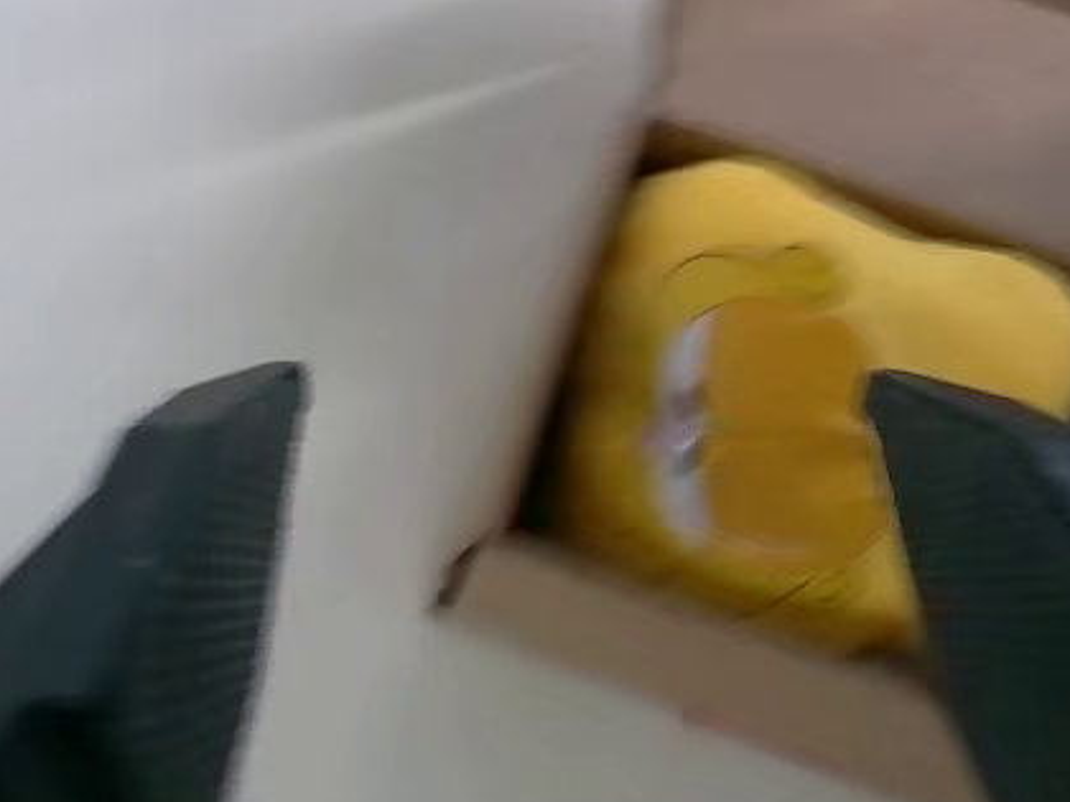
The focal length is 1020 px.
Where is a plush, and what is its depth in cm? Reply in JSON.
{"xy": [719, 462], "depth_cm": 15.7}
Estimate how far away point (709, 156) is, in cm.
18.7
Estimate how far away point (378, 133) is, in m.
0.237
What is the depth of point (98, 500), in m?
0.070
